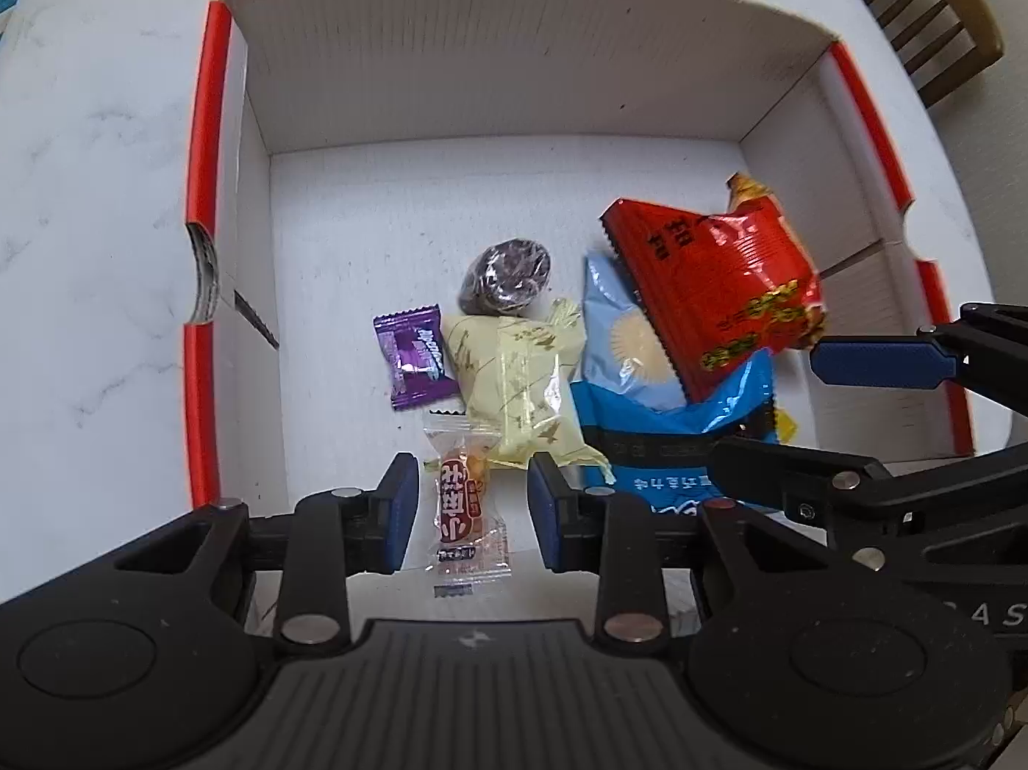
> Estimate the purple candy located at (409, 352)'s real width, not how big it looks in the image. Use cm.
About 2.4 centimeters
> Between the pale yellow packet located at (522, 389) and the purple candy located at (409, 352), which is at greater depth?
The purple candy
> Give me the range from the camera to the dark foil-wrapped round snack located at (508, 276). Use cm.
About 22.1 centimeters
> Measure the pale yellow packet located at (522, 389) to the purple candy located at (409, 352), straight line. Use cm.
About 5.8 centimeters
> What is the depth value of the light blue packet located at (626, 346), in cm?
About 23.9 centimeters
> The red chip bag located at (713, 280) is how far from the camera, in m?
About 0.212 meters
